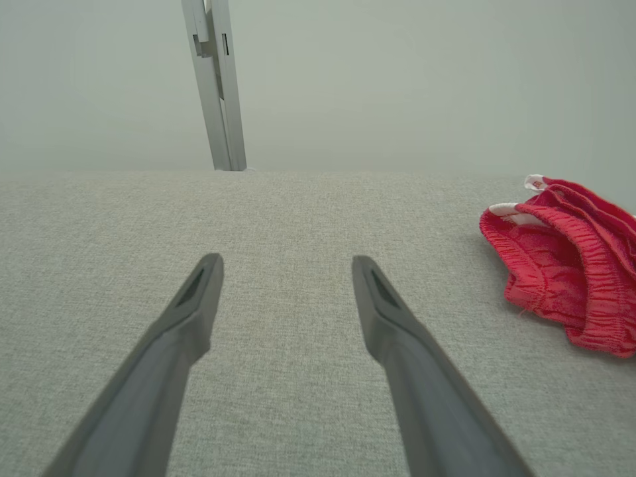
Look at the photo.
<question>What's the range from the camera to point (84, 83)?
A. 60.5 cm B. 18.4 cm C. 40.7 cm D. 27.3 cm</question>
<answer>A</answer>
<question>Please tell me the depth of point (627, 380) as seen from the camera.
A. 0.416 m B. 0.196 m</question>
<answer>B</answer>
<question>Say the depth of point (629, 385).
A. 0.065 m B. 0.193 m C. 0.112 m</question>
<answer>B</answer>
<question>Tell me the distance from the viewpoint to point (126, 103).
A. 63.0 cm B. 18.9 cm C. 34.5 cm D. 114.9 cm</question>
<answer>A</answer>
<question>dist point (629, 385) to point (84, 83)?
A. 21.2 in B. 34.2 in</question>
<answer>B</answer>
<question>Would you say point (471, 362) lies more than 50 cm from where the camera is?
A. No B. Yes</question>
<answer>A</answer>
